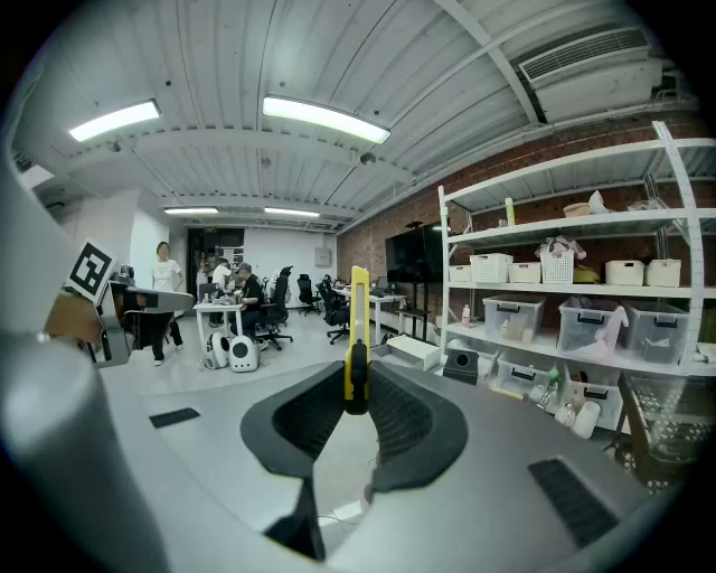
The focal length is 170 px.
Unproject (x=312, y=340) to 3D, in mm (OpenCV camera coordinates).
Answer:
(-852, 991, 2814)

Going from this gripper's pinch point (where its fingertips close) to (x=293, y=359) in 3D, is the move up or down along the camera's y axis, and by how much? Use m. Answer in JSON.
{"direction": "down", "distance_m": 0.962}

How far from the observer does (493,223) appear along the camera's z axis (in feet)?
5.18

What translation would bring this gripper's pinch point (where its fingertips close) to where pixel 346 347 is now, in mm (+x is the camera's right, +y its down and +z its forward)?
(-232, 945, 2456)

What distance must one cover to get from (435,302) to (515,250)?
1.31 m

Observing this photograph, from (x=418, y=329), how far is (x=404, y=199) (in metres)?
2.33

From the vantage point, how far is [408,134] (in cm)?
172.7

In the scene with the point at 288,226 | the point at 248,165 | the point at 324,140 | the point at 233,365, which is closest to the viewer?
the point at 233,365

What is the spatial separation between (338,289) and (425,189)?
9.811 feet

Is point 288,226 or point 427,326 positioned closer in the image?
point 427,326

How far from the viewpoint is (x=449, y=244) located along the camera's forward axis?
1.56 m

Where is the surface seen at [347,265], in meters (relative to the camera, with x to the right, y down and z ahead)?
(-0.436, -0.572, 5.214)

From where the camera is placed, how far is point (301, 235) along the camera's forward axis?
5502mm

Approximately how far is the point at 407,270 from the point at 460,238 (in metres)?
0.98

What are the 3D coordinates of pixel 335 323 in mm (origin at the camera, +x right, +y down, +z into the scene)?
(-441, 668, 2772)

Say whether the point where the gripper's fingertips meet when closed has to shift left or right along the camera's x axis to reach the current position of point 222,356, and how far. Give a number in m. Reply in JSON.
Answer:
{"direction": "left", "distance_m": 1.676}

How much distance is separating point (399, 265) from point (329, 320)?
1437 mm

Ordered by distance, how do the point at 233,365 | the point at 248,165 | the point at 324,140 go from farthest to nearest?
1. the point at 248,165
2. the point at 324,140
3. the point at 233,365

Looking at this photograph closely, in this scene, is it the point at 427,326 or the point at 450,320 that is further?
the point at 427,326

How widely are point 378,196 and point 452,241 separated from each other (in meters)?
2.70

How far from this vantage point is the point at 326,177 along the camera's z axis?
9.077ft

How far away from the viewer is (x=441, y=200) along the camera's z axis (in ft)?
4.94

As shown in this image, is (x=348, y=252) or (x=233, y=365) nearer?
(x=233, y=365)

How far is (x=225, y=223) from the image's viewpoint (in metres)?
3.90

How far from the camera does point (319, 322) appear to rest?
3.97m

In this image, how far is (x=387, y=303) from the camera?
11.302 ft

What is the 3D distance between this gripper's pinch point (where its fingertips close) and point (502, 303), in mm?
1380
